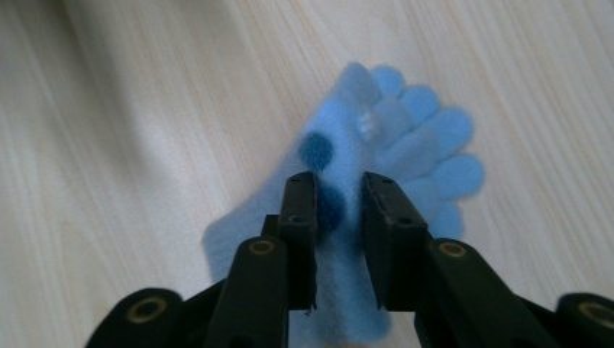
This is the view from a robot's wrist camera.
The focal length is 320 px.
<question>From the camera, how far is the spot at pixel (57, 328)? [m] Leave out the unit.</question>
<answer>0.147</answer>
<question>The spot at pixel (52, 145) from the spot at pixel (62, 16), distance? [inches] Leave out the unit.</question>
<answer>2.7</answer>
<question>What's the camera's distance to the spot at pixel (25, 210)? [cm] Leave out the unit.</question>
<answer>15.2</answer>
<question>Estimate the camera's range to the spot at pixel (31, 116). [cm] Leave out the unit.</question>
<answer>15.8</answer>
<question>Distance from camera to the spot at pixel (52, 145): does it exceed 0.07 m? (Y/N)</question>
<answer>Y</answer>
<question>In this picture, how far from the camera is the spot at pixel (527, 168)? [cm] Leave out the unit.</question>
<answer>15.5</answer>
